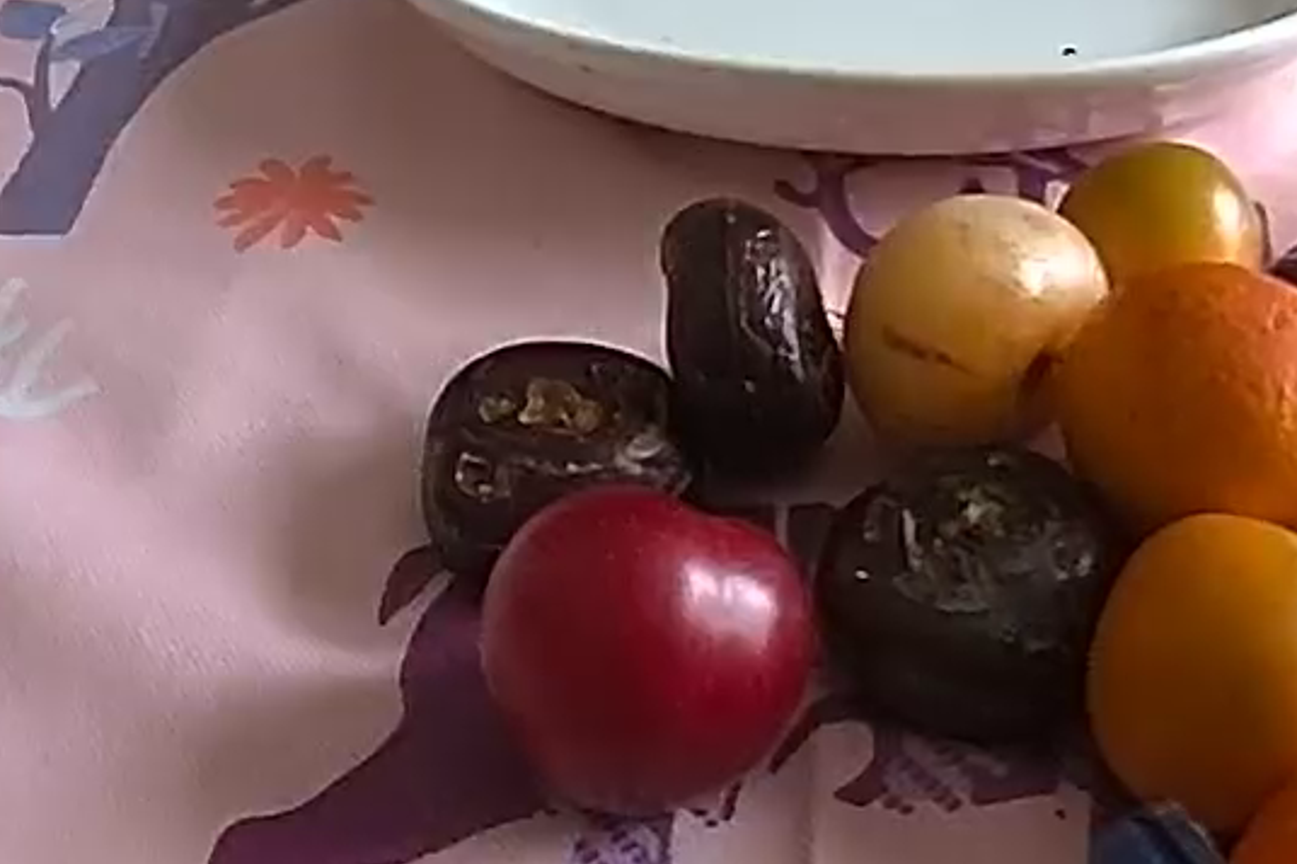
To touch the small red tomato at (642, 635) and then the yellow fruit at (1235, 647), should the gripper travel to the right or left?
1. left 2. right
2. right
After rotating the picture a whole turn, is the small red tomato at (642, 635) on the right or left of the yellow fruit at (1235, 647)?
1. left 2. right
1. left
